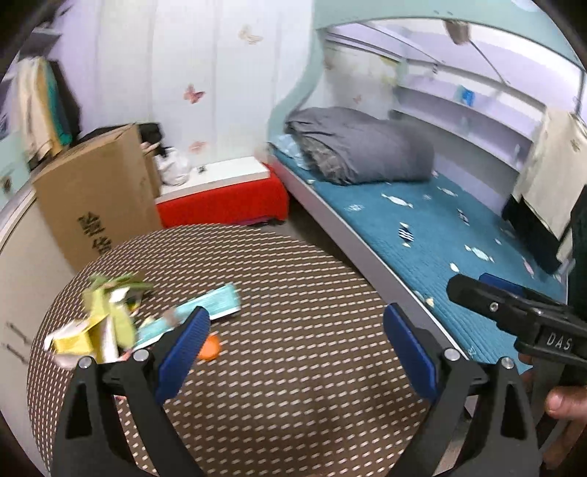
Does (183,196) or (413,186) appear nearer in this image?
(183,196)

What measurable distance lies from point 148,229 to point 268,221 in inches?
35.16

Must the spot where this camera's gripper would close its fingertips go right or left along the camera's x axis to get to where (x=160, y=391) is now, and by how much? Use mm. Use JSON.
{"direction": "left", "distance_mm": 46}

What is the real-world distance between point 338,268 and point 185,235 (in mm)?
251

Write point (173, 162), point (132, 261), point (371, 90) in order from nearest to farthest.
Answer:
point (132, 261) < point (173, 162) < point (371, 90)

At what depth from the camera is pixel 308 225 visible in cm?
154.9

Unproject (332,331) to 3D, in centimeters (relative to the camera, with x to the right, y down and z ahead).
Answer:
(4.2, 9.8, 24.0)

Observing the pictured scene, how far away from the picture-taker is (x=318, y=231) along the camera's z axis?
1501 millimetres

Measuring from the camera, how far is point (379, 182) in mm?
1191

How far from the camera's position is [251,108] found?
1.256 meters

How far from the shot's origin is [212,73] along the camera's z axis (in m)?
0.990

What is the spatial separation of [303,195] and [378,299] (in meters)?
0.994

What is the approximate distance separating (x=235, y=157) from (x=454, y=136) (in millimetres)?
1637

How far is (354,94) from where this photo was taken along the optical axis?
4.742 feet

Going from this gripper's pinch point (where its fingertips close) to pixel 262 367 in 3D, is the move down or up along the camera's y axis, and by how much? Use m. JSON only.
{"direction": "down", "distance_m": 0.089}

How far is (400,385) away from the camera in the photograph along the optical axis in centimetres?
18.7

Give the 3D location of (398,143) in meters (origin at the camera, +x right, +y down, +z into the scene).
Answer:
(0.597, -0.586, 1.109)

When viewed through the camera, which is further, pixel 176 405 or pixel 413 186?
pixel 413 186

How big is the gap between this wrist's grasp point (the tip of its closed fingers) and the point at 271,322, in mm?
128

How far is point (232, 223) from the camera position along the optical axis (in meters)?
1.337

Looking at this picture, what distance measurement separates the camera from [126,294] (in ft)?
0.675

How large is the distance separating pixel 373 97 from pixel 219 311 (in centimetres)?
197.9

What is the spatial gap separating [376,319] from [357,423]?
0.420ft

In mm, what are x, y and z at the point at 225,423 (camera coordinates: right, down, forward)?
(-64, 166, 154)

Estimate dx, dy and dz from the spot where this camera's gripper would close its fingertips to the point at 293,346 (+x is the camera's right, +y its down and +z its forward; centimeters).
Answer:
(-0.2, 7.4, 9.3)

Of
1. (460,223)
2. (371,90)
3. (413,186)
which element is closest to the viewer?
(460,223)

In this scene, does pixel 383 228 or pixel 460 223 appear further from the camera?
pixel 460 223
